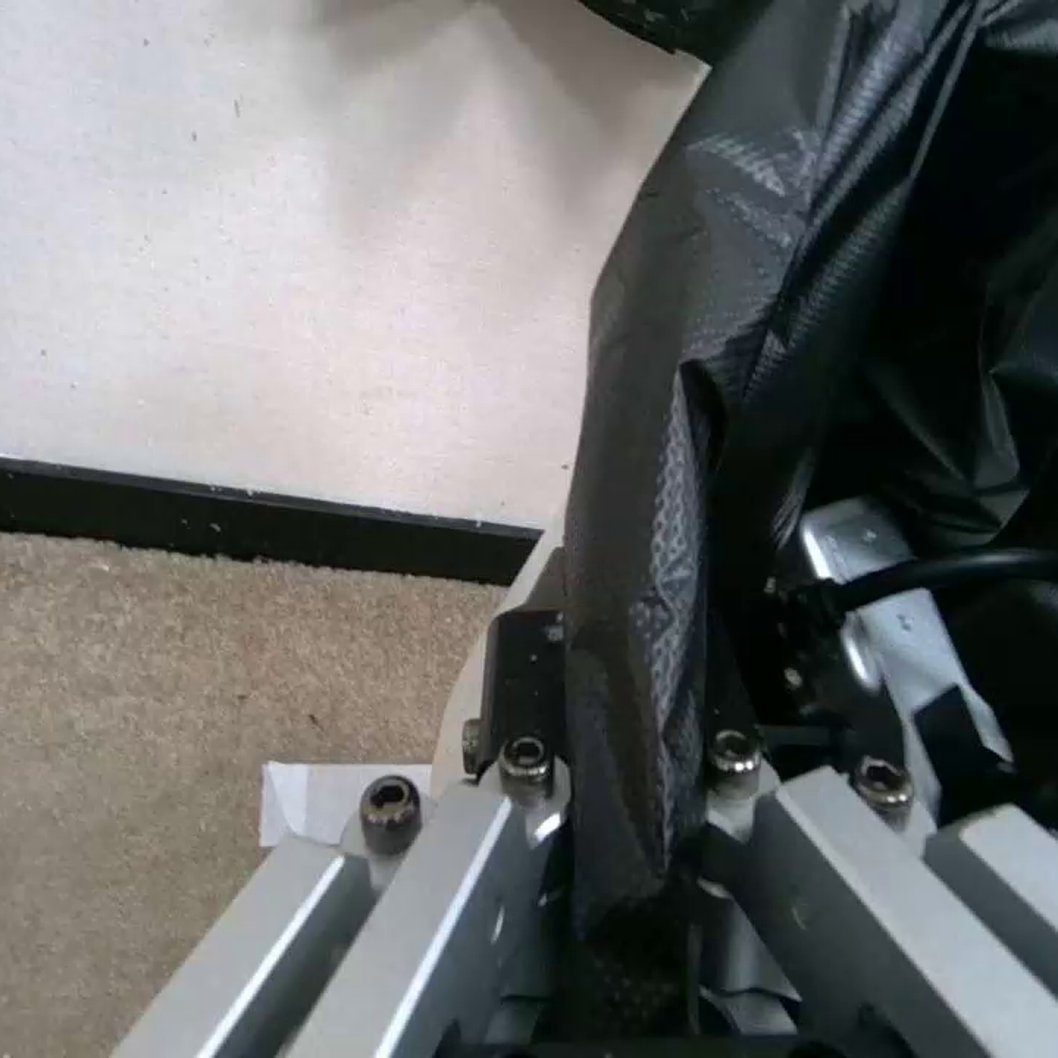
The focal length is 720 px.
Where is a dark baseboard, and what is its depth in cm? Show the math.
Location: (127, 500)
Opposite edges: (177, 551), (186, 483)
Span in the image = sqrt((186 - 177)**2 + (551 - 483)**2) = 69 px
Real span ~ 5.3 cm
Distance from the camera = focal length * real span / span in the image = 720 * 5.3 / 69 = 55.3 cm
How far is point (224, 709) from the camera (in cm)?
54.0
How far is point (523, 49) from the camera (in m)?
0.450
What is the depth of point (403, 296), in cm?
52.5
